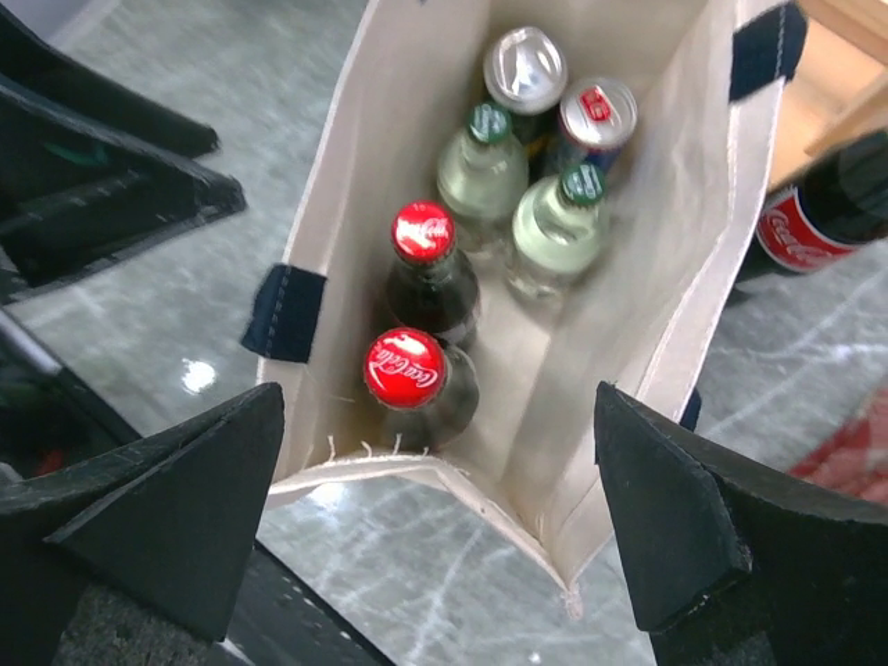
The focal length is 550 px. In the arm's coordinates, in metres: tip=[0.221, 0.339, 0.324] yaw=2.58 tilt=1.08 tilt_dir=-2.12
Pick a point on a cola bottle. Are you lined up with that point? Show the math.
Cola bottle: pixel (812, 224)
Where the gripper would land, going straight down: (446, 414)
Offset right in the image ≈ 0.209 m
Offset up in the image ≈ 0.113 m
Image right, in the arm's axes = (cos(yaw), sin(yaw)) = (cos(2.58), sin(2.58)) = (-0.846, 0.533)
Image up, in the arm's axes = (-sin(yaw), cos(yaw)) = (-0.533, -0.846)
Move = offset right · image right + offset up · image up = 0.209 · (-0.846, 0.533) + 0.113 · (-0.533, -0.846) = (-0.237, 0.016) m
Target = tip + move = (0.221, 0.339) + (-0.237, 0.016) = (-0.016, 0.355) m
Length of the move = √((-0.237)² + 0.016²) = 0.238 m
Lined up (within 0.02 m)? 0.238 ≥ 0.02, so no
